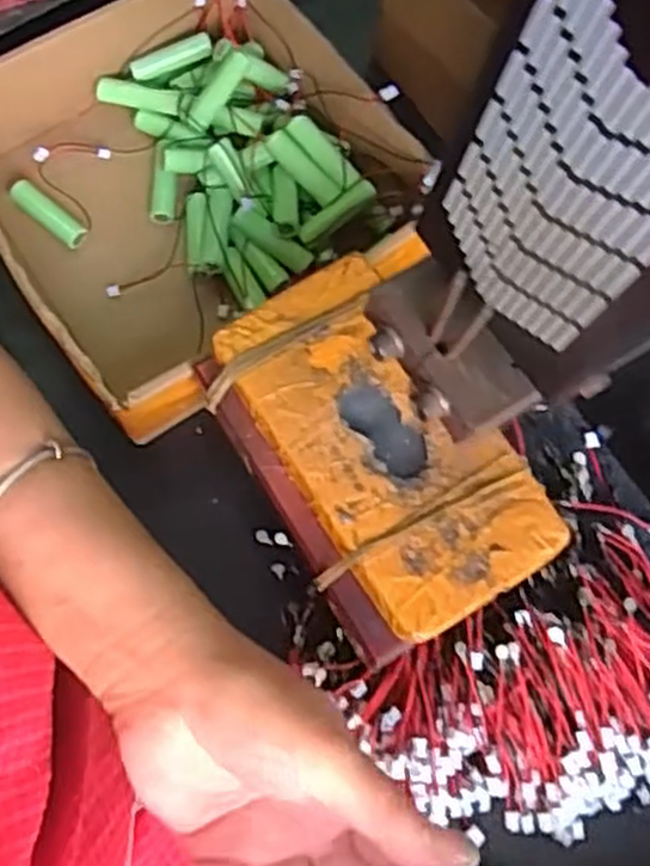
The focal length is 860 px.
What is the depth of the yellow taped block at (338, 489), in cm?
36.3
